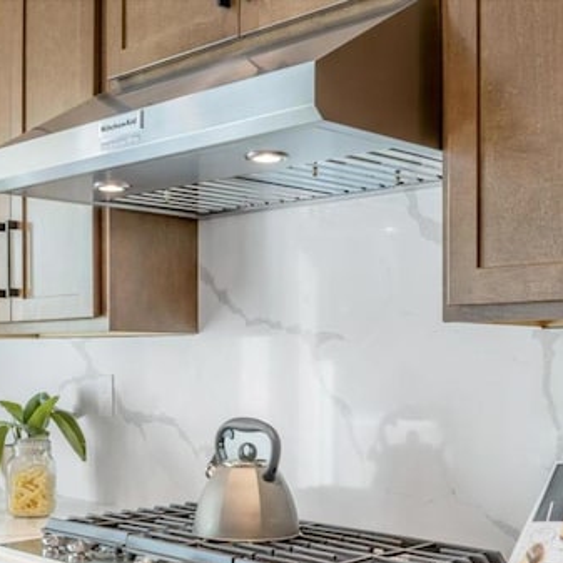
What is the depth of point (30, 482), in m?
2.418
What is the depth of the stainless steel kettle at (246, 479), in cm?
178.8
